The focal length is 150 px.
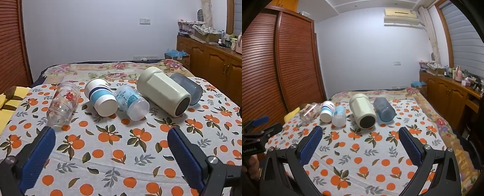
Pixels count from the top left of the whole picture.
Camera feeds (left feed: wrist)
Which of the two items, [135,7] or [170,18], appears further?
[170,18]

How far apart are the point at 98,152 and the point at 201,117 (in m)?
0.276

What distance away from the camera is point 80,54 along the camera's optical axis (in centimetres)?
215.9

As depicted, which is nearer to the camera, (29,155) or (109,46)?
(29,155)

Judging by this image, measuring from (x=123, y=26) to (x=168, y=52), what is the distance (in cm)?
77.4

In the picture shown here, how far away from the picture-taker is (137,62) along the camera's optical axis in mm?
1590

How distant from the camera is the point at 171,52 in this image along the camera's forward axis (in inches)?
81.70

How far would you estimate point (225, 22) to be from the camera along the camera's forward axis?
1559 millimetres

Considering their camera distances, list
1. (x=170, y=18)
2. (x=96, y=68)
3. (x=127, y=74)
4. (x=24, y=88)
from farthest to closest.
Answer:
(x=170, y=18) > (x=96, y=68) > (x=127, y=74) > (x=24, y=88)

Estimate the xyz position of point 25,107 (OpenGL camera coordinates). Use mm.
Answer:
(-271, -32, -367)

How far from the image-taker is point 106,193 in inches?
7.57

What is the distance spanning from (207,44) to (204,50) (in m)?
0.085

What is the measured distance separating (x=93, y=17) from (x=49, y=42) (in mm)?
765

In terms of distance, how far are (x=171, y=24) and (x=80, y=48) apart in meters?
1.513

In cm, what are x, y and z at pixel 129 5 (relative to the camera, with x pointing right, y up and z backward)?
(13.5, 136.3, -191.1)

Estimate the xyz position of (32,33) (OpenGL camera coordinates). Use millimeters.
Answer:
(-1321, 955, -1821)

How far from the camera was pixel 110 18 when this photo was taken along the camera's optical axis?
1967 mm

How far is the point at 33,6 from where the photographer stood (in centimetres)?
161.2

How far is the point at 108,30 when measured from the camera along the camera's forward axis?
2.060 m

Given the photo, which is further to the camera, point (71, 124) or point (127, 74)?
point (127, 74)

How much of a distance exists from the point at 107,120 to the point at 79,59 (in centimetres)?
204.8

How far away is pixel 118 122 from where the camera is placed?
1.122 feet

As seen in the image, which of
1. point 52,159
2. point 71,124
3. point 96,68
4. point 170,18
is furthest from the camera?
point 170,18
